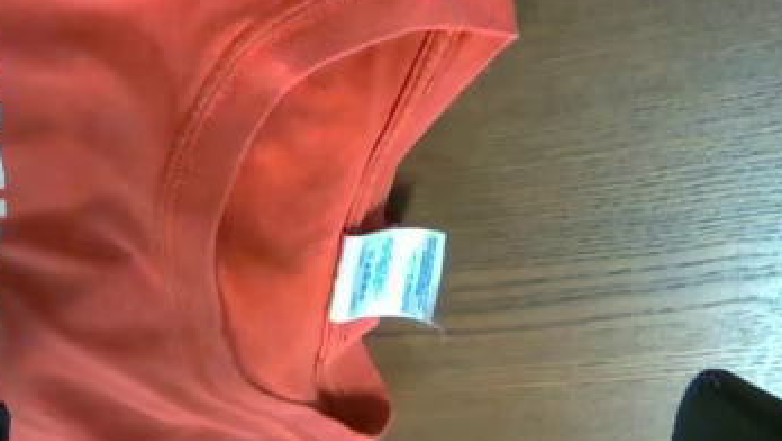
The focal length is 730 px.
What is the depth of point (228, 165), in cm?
23.9
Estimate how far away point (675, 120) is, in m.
0.243
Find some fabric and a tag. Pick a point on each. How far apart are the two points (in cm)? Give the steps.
Fabric: pixel (156, 30), depth ≈ 23.7 cm
Tag: pixel (392, 262), depth ≈ 25.6 cm
Offset in the image plane ≈ 11.1 cm
Depth offset = 25.6 - 23.7 = 1.9 cm
Straight-line distance = sqrt(offset in the image plane^2 + depth offset^2) = sqrt(11.1^2 + 1.9^2) = 11.3 cm
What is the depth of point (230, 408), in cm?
26.8
